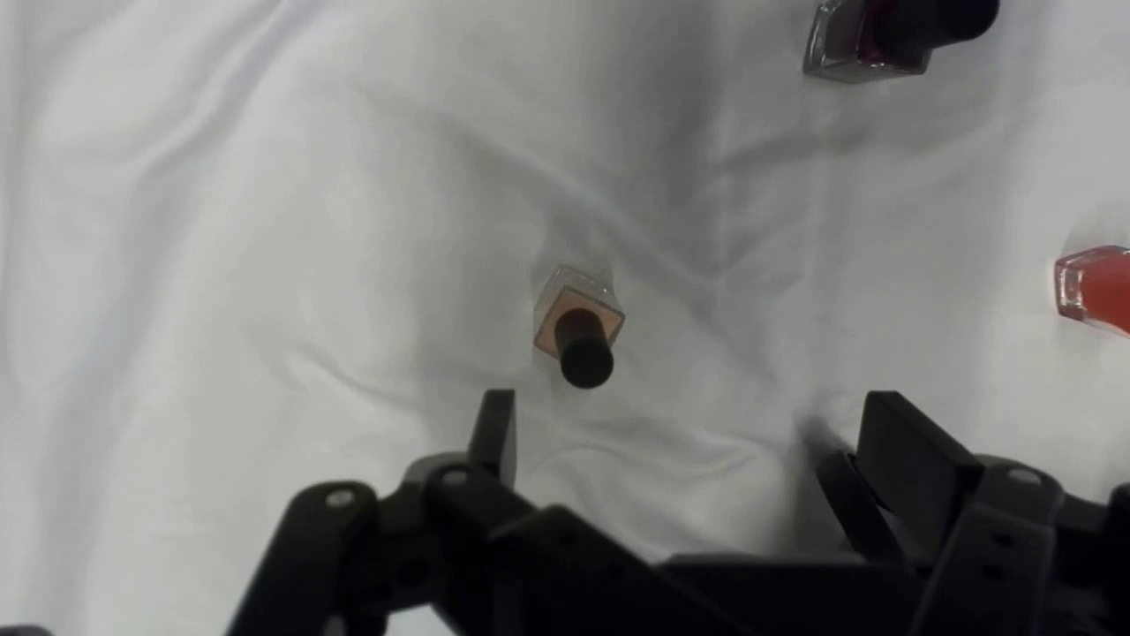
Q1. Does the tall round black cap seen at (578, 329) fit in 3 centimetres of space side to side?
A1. Yes

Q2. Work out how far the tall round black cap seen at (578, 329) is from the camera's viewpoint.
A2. 22 centimetres

